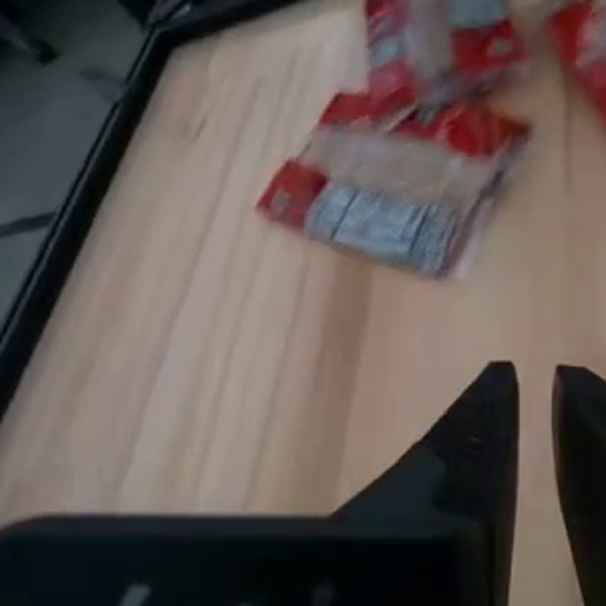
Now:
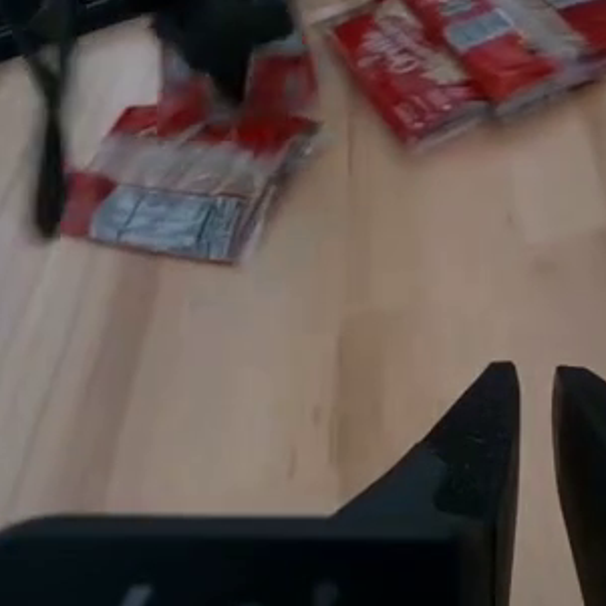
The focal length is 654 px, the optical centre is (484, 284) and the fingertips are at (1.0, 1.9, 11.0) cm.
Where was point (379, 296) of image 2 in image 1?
out of view
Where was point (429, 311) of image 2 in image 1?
out of view
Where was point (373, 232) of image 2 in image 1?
[597, 260]
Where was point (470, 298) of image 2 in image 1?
out of view
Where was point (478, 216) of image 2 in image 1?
out of view
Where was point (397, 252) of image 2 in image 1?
out of view
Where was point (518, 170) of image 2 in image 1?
out of view
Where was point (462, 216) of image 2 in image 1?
out of view
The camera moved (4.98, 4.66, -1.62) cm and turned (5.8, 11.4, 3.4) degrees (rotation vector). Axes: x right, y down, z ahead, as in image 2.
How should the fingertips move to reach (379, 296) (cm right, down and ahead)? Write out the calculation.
Same point in image 1: out of view, so can't triangulate
Estimated depth: about 32.0 cm
Right of the camera = (x - centre x) * depth / focal length = (379 - 484) * 32.0 / 654 = -5.1 cm
Down from the camera = (y - centre y) * depth / focal length = (296 - 284) * 32.0 / 654 = 0.6 cm
Offset = (right, down, depth) - fingertips = (-5.1, 0.6, 32.0) - (1.0, 1.9, 11.0) = (-6.1, -1.3, 21.0) cm
Would the fingertips close on that exact spot? no
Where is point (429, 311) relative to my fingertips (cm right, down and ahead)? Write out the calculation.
Same point in image 1: out of view, so can't triangulate
Estimated depth: about 30.8 cm
Right of the camera = (x - centre x) * depth / focal length = (429 - 484) * 30.8 / 654 = -2.6 cm
Down from the camera = (y - centre y) * depth / focal length = (311 - 284) * 30.8 / 654 = 1.3 cm
Offset = (right, down, depth) - fingertips = (-2.6, 1.3, 30.8) - (1.0, 1.9, 11.0) = (-3.6, -0.6, 19.8) cm
Would the fingertips close on that exact spot? no
